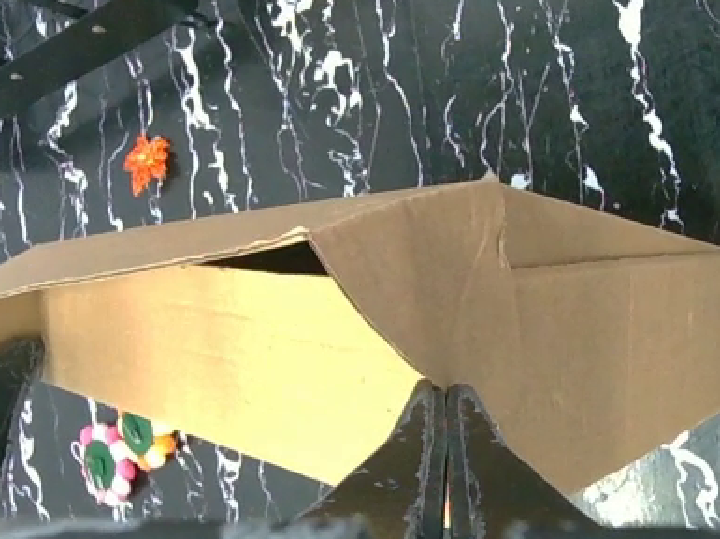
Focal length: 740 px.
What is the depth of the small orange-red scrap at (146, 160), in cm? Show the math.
Real span ≈ 4.1 cm
Edges: (141, 192), (150, 138)
Span in the image = √((150 − 141)² + (192 − 138)²) = 55 px
Depth = focal length × real span ÷ span in the image = 740 × 4.1 ÷ 55 = 55.2 cm
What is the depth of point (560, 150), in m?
0.380
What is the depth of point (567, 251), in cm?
18.3
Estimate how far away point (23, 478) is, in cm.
69.4
